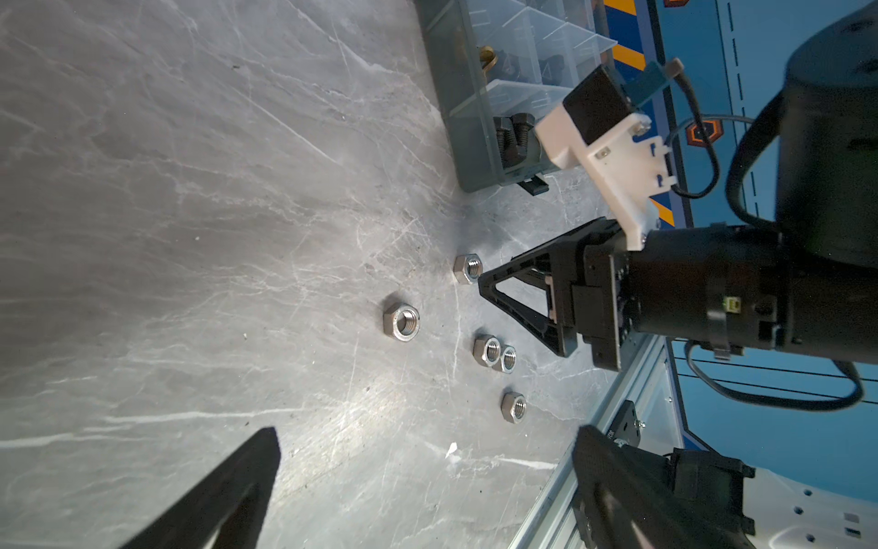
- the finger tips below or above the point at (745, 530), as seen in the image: Above.
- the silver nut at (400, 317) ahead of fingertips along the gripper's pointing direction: 12.2 centimetres.
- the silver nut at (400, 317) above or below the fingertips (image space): Above.
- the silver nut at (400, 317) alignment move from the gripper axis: Left by 2.1 centimetres and down by 4.1 centimetres.
